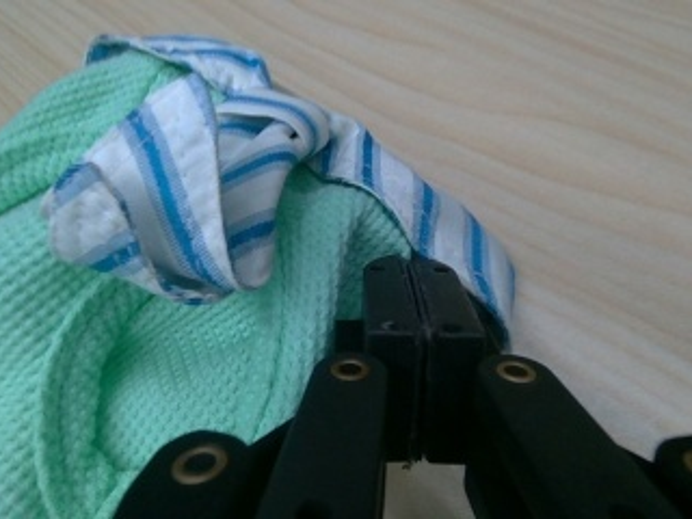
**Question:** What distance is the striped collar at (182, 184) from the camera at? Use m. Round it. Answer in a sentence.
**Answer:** The depth of the striped collar at (182, 184) is 0.08 metres.

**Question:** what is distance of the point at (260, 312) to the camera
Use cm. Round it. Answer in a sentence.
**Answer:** Looking through the camera, the point at (260, 312) is about 10 centimetres away.

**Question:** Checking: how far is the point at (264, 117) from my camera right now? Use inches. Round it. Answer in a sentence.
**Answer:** The z-distance from the camera to the point at (264, 117) is 4 inches.

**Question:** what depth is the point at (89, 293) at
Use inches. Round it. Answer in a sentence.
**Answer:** In this image, the depth of the point at (89, 293) is roughly 4 inches.

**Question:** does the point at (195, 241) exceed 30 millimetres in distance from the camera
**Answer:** yes

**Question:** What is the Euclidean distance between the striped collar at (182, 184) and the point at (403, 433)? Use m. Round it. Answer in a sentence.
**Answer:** The striped collar at (182, 184) and the point at (403, 433) sit about 0.05 metres from each other.

